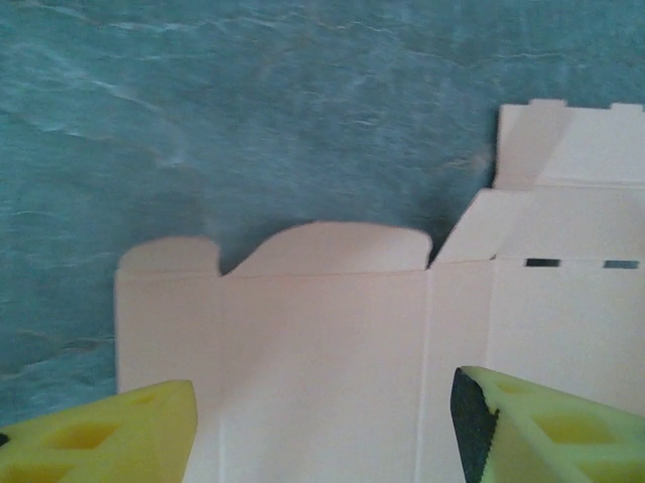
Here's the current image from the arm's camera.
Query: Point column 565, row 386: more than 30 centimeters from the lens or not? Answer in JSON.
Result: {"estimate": false}
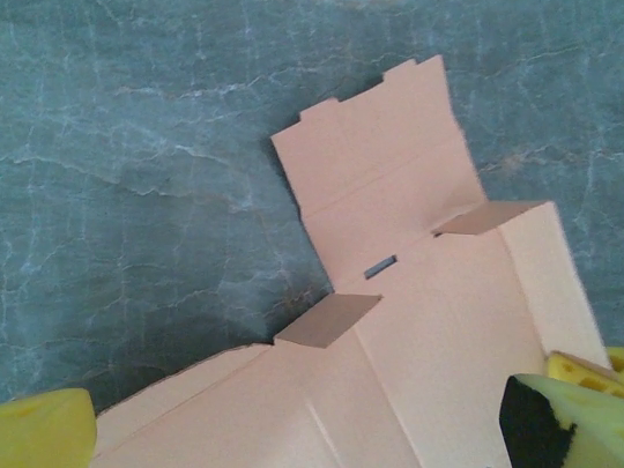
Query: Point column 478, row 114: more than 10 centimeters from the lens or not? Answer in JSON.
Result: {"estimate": true}
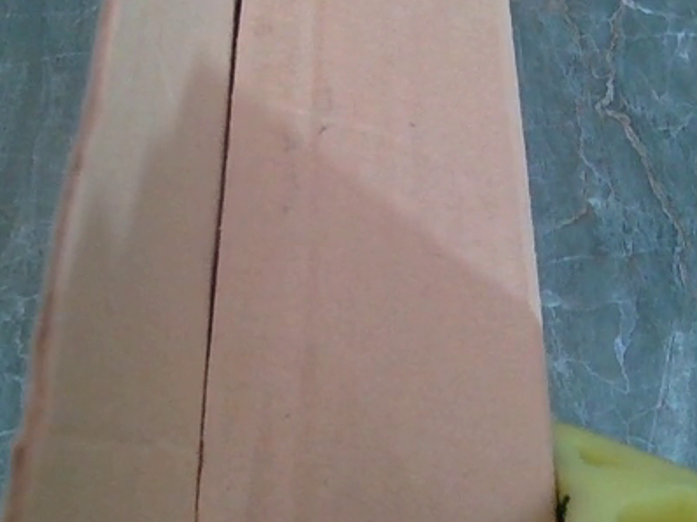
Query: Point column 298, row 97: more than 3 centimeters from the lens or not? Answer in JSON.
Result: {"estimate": true}
